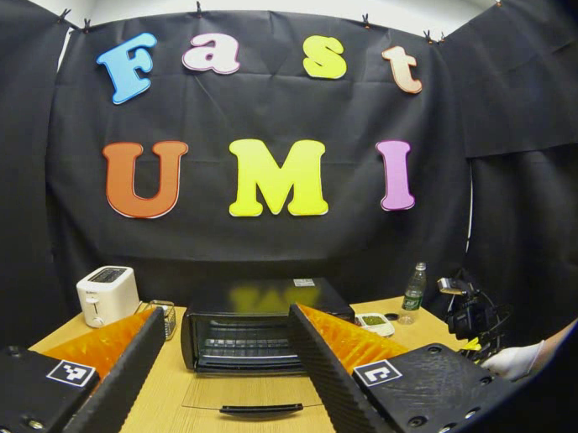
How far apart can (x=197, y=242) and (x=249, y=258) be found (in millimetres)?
165

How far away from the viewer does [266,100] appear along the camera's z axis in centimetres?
80.7

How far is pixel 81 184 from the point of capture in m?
0.677

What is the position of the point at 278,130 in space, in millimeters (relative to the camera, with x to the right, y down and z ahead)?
(-26, -314, 826)

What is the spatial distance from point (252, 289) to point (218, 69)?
0.788 meters

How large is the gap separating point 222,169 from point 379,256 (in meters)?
0.627

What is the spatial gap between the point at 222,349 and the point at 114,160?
710mm

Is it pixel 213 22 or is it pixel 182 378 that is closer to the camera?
pixel 182 378

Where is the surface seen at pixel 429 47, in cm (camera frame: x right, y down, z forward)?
(71.2, -82.3, 86.1)

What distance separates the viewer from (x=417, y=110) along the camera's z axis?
0.879 metres

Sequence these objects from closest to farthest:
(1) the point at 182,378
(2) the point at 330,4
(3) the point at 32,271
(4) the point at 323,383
(4) the point at 323,383 < (1) the point at 182,378 < (3) the point at 32,271 < (2) the point at 330,4

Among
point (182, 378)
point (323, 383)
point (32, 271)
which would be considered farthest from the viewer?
point (32, 271)

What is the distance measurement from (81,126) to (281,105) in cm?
70.5

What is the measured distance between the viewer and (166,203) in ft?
2.491

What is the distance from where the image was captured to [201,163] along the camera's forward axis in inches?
30.55

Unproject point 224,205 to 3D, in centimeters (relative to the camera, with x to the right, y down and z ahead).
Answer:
(-19.4, -3.8, 79.6)

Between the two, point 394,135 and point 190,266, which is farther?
point 394,135

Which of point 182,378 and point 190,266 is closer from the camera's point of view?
point 182,378

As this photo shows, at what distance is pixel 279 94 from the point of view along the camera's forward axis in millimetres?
812

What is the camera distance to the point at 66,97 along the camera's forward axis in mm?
617

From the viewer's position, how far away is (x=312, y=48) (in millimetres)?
823

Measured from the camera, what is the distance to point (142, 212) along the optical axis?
743 mm

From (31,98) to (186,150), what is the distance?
0.606 m
